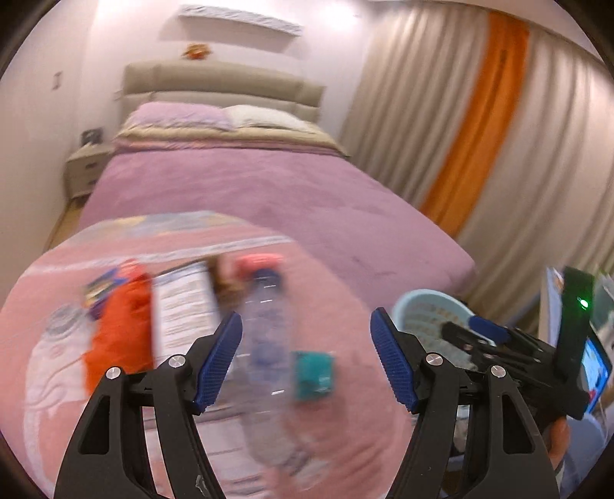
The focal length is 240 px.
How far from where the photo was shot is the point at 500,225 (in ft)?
4.16

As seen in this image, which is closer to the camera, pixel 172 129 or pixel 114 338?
pixel 114 338

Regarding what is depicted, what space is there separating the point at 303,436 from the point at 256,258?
199 millimetres

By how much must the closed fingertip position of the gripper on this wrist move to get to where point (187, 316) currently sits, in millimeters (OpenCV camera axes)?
(-93, 14, 32)

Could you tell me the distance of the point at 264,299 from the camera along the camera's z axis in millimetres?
233

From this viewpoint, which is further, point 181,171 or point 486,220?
point 486,220

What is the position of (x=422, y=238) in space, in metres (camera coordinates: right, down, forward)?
(0.548, -0.075, 1.033)

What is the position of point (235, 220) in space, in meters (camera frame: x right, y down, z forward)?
(-0.123, -0.058, 0.391)

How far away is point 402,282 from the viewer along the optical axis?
0.71 metres

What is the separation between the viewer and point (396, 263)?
78.8 centimetres

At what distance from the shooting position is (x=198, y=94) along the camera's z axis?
56.06 inches

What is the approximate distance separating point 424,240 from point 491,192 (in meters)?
0.91

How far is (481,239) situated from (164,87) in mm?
2702

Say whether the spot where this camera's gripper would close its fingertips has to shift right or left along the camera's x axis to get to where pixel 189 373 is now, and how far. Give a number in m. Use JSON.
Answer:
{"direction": "left", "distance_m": 0.042}

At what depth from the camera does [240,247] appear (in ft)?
1.09

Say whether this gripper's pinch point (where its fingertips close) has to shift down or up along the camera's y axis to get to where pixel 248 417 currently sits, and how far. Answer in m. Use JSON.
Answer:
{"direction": "down", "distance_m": 0.112}

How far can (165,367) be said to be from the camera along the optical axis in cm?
6.8

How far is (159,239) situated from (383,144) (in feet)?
7.29

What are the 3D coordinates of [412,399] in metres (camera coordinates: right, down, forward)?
(0.036, 0.049, 0.063)

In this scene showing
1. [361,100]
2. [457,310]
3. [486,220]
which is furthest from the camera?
[361,100]

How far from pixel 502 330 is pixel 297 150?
171.2cm

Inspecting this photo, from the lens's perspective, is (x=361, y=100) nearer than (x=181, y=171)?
No

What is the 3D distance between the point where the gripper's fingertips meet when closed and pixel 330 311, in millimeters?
172

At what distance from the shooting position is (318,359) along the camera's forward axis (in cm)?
21.6

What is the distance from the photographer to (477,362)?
0.13 m

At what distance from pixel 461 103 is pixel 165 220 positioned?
2049 millimetres

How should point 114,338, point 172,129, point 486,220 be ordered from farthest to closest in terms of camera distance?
point 486,220 → point 172,129 → point 114,338
